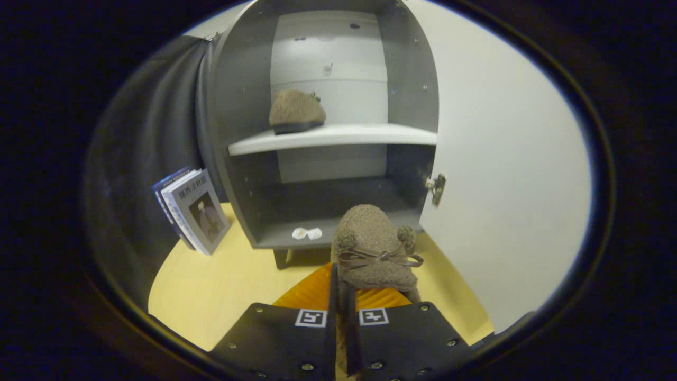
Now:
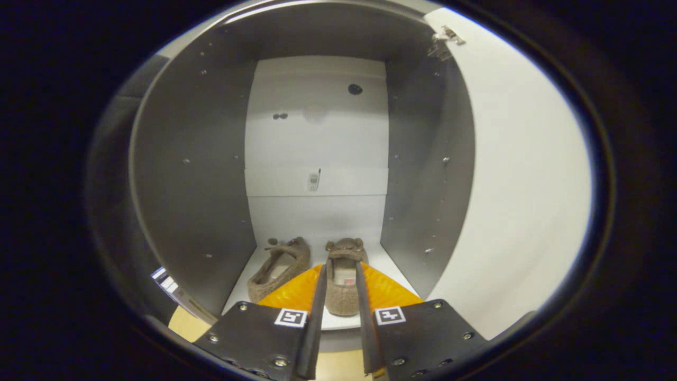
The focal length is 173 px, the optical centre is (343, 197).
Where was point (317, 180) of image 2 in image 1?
[330, 69]
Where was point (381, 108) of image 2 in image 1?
[375, 35]
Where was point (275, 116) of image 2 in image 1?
[296, 39]
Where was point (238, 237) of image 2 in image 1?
[262, 107]
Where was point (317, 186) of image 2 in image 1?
[330, 73]
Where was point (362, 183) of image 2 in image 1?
[366, 74]
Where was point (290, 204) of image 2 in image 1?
[308, 88]
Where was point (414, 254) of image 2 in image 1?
[416, 101]
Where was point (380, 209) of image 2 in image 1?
[383, 93]
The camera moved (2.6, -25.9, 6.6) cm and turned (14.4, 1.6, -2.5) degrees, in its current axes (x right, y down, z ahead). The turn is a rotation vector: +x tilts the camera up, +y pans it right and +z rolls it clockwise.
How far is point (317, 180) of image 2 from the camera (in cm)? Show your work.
Match in image 1: (330, 69)
Lens distortion: too large to triangulate
Estimated depth ≈ 37.8 cm
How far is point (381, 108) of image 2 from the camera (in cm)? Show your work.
Match in image 1: (375, 35)
Lens distortion: too large to triangulate
Estimated depth ≈ 36.9 cm
